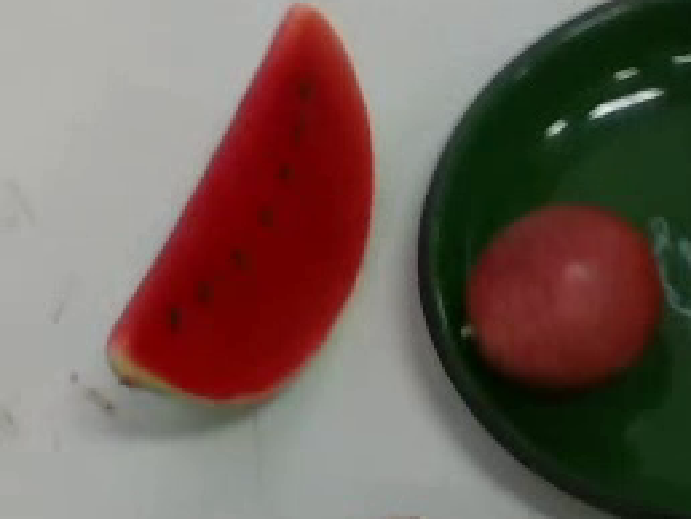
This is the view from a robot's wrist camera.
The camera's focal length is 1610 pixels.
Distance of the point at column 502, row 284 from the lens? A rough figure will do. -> 53 centimeters
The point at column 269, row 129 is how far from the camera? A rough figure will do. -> 55 centimeters
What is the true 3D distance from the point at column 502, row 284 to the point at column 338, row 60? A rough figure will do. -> 10 centimeters
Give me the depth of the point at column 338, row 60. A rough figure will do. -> 57 centimeters
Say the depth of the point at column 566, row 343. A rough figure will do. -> 52 centimeters
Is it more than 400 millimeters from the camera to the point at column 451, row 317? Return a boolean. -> True
